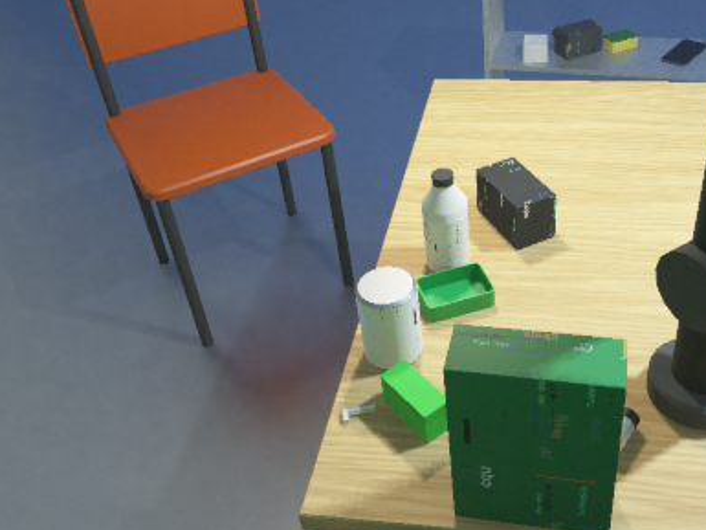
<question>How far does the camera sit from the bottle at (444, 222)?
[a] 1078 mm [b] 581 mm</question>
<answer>a</answer>
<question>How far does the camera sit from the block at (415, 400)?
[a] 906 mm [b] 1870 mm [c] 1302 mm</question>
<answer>a</answer>
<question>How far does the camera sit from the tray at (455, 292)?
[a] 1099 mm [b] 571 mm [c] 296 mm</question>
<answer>a</answer>
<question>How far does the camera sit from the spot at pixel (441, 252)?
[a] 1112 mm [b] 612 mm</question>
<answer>a</answer>
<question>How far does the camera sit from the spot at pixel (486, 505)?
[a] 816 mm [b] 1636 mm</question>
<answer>a</answer>
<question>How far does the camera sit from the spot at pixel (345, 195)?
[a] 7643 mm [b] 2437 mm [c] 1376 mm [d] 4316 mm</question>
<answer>b</answer>
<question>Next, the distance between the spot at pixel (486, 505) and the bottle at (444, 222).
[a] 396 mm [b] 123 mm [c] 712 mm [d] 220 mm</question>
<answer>a</answer>
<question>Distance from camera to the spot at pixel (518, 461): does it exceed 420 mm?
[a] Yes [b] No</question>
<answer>a</answer>
